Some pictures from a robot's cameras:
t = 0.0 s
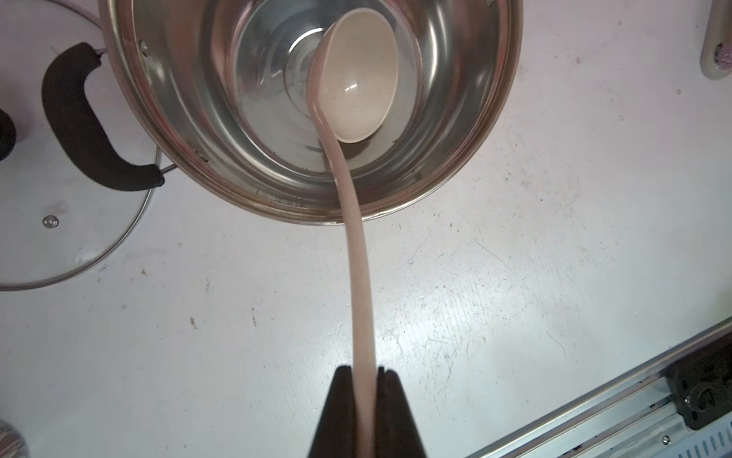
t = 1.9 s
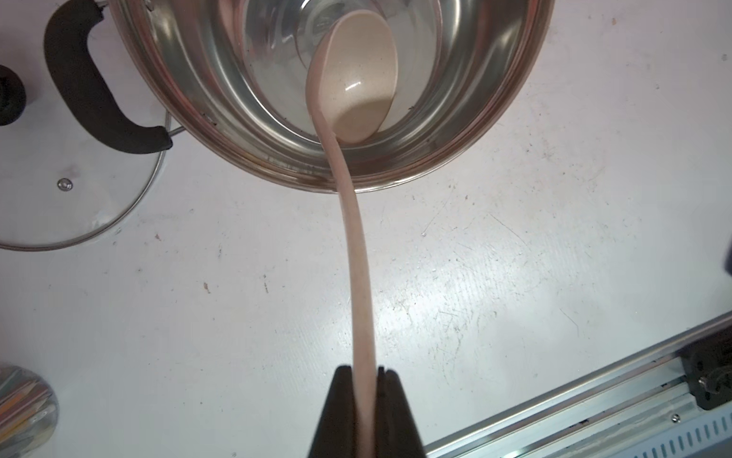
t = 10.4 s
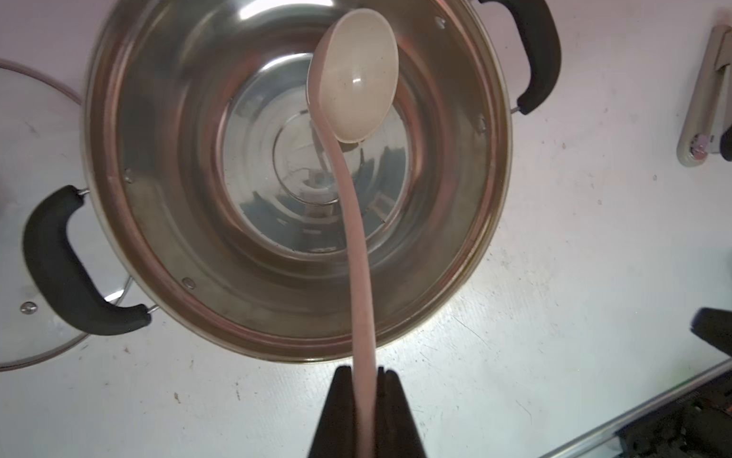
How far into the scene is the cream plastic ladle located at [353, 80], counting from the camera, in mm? 241
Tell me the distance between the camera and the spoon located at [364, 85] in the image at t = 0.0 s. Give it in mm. 241
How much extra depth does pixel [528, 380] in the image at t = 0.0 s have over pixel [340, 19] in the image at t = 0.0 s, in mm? 155
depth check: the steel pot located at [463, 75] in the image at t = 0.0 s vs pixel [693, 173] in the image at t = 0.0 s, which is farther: pixel [693, 173] in the image at t = 0.0 s
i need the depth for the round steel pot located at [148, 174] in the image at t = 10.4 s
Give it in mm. 214
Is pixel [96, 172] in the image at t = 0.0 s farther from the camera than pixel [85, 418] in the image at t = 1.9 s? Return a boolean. false
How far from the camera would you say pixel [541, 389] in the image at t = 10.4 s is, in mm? 388
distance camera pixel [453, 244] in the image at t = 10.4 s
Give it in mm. 244
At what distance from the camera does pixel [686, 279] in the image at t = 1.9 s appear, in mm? 350
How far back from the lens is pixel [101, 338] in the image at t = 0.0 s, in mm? 307
